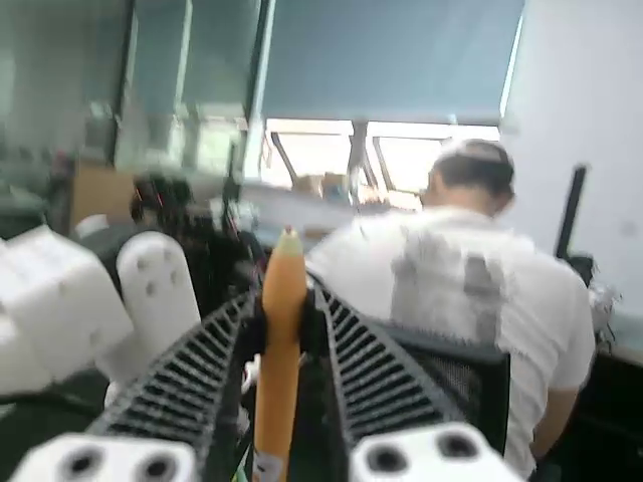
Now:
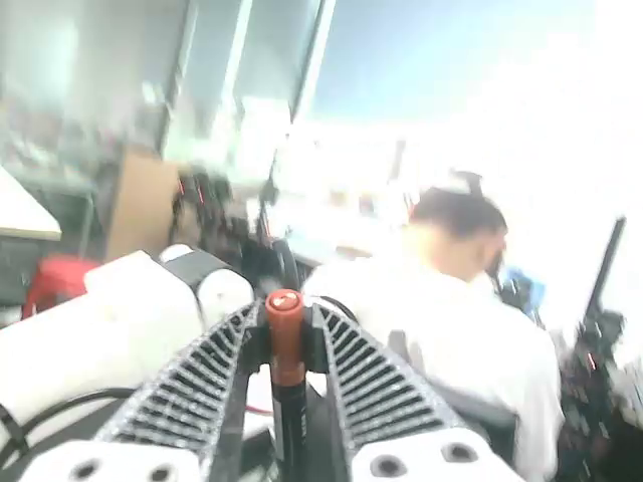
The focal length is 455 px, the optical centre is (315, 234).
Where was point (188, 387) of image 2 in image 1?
on the gripper
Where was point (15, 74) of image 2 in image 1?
out of view
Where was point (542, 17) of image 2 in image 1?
out of view
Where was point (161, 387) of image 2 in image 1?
on the gripper
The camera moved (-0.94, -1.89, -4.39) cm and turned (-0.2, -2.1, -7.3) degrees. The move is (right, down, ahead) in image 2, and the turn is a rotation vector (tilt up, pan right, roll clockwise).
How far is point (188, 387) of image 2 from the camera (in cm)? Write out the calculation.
Same point in image 1: it moves with the camera, so can't triangulate
Depth by eye ≈ 9.2 cm
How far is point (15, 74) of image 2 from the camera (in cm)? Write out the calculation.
Same point in image 1: out of view, so can't triangulate
Depth by eye ≈ 186.7 cm
